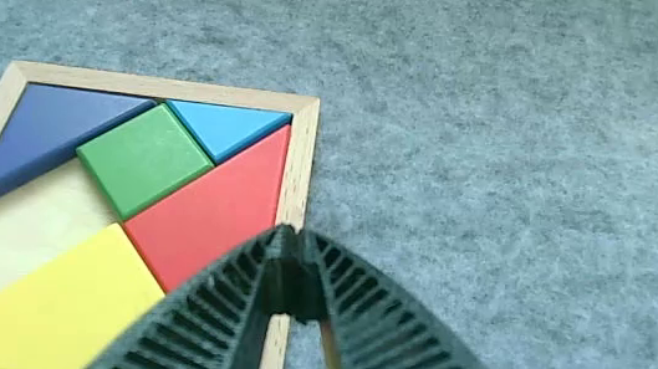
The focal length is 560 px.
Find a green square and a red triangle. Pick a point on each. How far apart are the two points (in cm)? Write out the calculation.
Green square: pixel (139, 160), depth ≈ 19.4 cm
Red triangle: pixel (223, 209), depth ≈ 18.6 cm
Gap across the image ≈ 3.4 cm
Depth gap = 19.4 − 18.6 = 0.8 cm
Distance = √(gap across the image² + depth gap²) = √(3.4² + 0.8²) = 3.5 cm
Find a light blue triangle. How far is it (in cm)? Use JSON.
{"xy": [225, 129], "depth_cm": 20.4}
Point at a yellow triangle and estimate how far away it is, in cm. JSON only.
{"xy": [46, 324], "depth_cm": 16.1}
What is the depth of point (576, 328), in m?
0.180
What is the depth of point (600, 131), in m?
0.226
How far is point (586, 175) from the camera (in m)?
0.213
